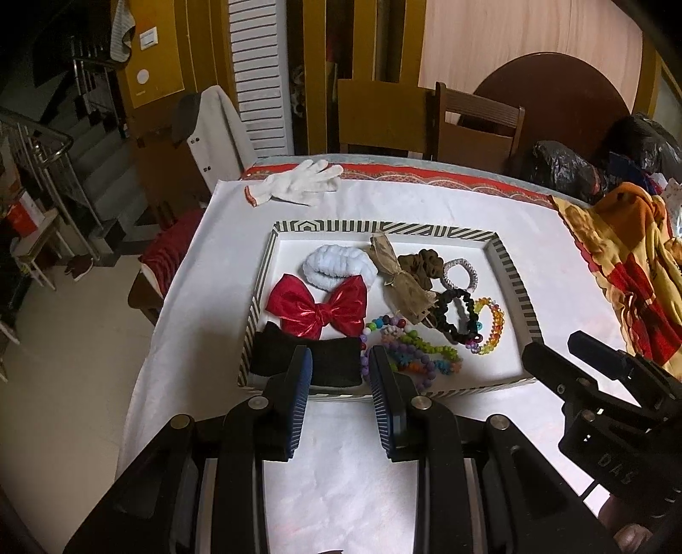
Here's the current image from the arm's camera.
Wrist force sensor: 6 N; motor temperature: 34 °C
So how far away from us is the spot located at 273,353 in this picture? A rough figure will do. Tell me briefly.

The depth of the spot located at 273,353 is 23 cm.

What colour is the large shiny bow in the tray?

Red

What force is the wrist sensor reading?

The wrist force sensor reads 6 N.

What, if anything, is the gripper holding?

Nothing

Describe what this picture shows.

An open black gripper points toward a table where a tray holds bows, scrunchies and beaded bracelets, with a glove, chairs and a staircase around it.

